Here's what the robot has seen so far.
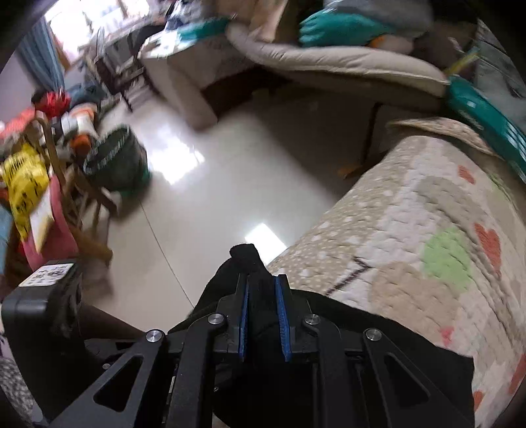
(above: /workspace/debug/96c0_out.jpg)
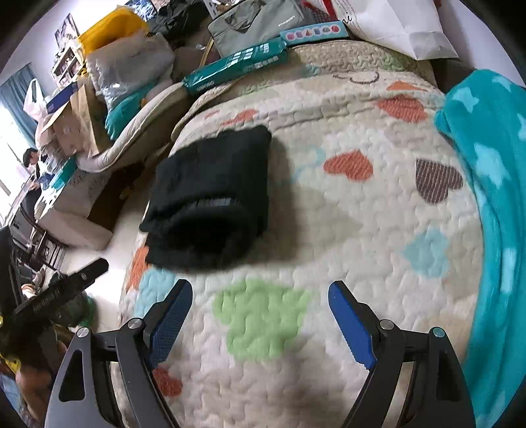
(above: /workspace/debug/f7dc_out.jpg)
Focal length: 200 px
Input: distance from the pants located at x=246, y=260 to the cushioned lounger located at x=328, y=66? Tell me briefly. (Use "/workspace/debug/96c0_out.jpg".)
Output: Best guess: 0.427 metres.
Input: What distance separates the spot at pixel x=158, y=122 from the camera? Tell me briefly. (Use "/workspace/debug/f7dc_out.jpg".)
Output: 0.513 metres from the camera.
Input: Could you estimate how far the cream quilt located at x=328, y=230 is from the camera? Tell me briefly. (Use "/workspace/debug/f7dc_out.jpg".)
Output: Its depth is about 0.195 metres.
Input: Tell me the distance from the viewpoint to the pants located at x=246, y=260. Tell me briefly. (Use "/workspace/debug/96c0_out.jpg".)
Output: Depth: 0.137 metres.
